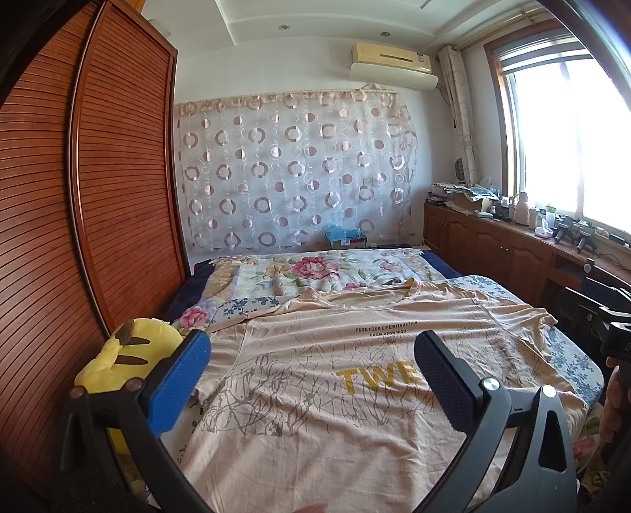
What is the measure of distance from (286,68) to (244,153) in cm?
91.2

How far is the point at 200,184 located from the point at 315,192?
1050 millimetres

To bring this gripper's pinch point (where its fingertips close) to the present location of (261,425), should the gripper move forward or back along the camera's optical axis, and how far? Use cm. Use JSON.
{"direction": "forward", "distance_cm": 9.3}

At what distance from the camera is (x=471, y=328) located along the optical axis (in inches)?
13.89

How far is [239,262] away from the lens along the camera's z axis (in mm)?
1403

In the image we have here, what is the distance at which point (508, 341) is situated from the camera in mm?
292

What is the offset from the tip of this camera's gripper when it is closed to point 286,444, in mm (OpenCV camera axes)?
(-29, 158, 73)

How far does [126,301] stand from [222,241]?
59.24 inches

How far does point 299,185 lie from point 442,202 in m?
1.318

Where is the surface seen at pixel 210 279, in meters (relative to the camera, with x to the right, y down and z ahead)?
(-0.511, 0.087, 1.121)

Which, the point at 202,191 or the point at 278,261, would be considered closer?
the point at 278,261

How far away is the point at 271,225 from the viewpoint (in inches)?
84.97

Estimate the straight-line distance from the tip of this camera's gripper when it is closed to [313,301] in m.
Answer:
0.350

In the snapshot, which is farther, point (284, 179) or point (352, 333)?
point (284, 179)

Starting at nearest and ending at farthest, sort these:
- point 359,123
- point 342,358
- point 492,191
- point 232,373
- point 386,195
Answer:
point 232,373, point 342,358, point 492,191, point 359,123, point 386,195

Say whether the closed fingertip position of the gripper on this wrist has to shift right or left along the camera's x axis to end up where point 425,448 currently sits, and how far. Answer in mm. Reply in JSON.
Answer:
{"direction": "right", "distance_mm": 115}

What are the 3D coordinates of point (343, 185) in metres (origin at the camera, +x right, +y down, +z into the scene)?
(0.265, -0.690, 2.108)

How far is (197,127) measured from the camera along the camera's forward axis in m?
1.769

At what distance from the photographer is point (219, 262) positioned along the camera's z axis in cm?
139.2

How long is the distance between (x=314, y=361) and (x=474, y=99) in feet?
8.306

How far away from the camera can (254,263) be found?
4.631 feet

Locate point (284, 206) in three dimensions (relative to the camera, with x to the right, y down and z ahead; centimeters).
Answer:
(-26.0, -49.1, 211.6)

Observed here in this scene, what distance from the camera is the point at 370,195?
2.144m

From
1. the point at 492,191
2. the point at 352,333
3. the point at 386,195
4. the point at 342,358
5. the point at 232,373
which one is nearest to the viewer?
the point at 232,373

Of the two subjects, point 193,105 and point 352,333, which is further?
point 193,105

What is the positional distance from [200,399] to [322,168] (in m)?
2.061

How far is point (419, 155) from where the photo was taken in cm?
206.6
